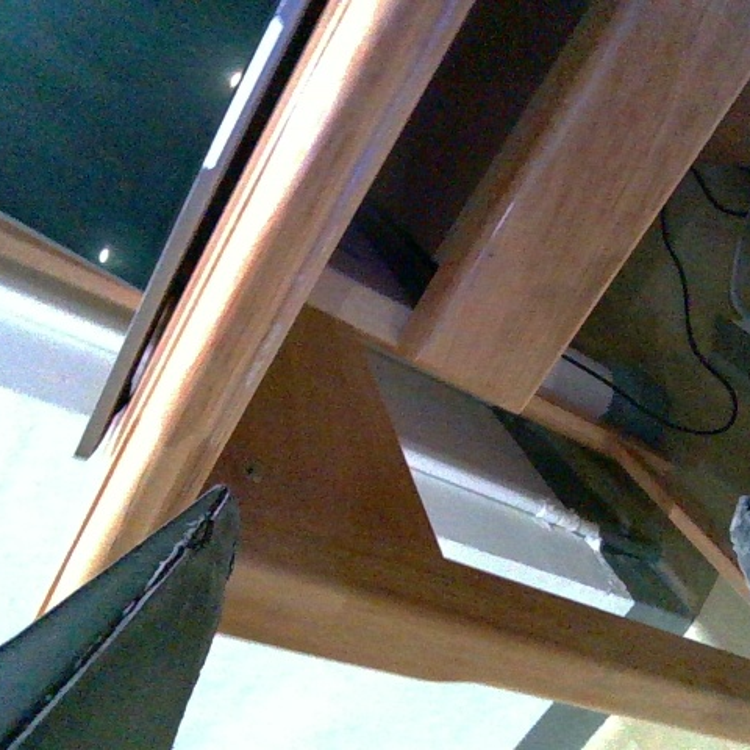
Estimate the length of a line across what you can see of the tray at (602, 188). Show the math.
Physical span ≈ 4.8 cm
Edges: (519, 123), (655, 215)
Span in the image = sqrt((655 - 519)^2 + (215 - 123)^2) = 164 px
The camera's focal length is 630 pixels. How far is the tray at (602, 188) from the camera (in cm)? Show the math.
Distance from the camera = focal length * physical span / span in the image = 630 * 4.8 / 164 = 18.4 cm
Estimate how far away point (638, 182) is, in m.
0.177
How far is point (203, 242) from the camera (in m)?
0.220
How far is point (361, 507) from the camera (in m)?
0.304
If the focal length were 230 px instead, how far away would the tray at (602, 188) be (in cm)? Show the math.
Distance from the camera = focal length * physical span / span in the image = 230 * 4.8 / 164 = 6.7 cm
